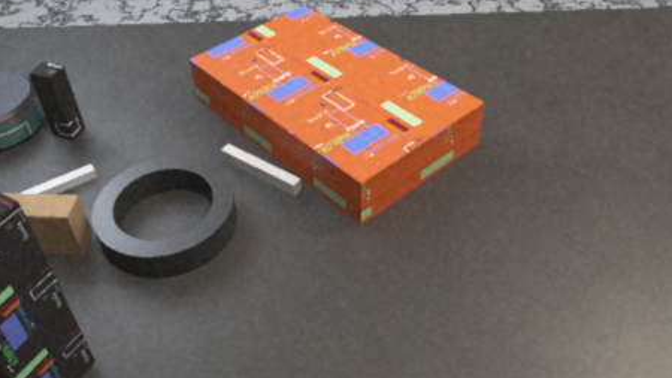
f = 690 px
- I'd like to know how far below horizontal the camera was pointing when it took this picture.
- Approx. 44°
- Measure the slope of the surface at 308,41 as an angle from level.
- Approx. 0°
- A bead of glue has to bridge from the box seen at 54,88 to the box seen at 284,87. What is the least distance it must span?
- Approx. 105 millimeters
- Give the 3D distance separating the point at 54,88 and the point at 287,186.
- Approx. 216 millimeters
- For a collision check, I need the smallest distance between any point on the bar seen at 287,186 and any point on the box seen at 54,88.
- Approx. 142 millimeters
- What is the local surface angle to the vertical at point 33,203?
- Approx. 90°
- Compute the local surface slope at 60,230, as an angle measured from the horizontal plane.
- Approx. 90°
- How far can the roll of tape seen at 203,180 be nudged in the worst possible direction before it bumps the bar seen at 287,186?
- Approx. 26 millimeters
